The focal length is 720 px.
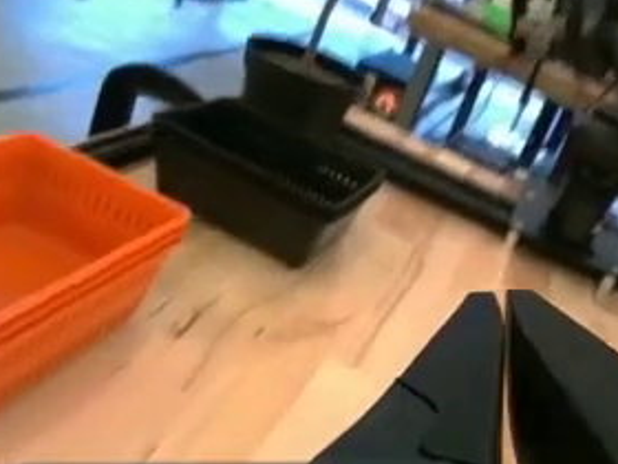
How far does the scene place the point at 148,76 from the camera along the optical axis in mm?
684

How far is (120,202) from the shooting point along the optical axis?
16.67 inches

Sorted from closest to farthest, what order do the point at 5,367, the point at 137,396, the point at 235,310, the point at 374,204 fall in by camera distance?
the point at 5,367 → the point at 137,396 → the point at 235,310 → the point at 374,204

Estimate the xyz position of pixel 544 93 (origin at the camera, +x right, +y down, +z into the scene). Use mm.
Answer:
(677, -398, 1968)

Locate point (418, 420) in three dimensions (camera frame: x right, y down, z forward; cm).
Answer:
(1.0, 1.7, 6.6)

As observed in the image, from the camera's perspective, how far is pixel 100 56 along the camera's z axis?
3280mm

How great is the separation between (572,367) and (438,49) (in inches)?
87.08

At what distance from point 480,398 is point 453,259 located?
0.58 metres

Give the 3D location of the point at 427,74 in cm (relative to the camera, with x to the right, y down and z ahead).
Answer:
(38.6, -51.3, 227.7)

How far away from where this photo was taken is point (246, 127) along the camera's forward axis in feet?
2.12

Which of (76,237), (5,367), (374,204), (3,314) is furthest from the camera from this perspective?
(374,204)

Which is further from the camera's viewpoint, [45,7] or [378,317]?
[45,7]

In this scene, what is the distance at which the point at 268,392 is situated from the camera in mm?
419

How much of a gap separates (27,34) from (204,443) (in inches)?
126.37

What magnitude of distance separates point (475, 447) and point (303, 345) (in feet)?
1.34

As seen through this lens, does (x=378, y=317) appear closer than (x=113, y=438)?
No

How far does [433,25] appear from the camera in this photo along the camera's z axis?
6.800 feet

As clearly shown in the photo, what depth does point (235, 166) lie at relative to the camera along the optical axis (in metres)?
0.54

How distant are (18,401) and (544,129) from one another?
341.6 cm

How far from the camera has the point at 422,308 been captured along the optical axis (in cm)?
55.4

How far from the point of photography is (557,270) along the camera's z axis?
2.281ft

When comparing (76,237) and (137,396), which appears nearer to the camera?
(137,396)

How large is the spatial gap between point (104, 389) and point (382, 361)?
0.576ft
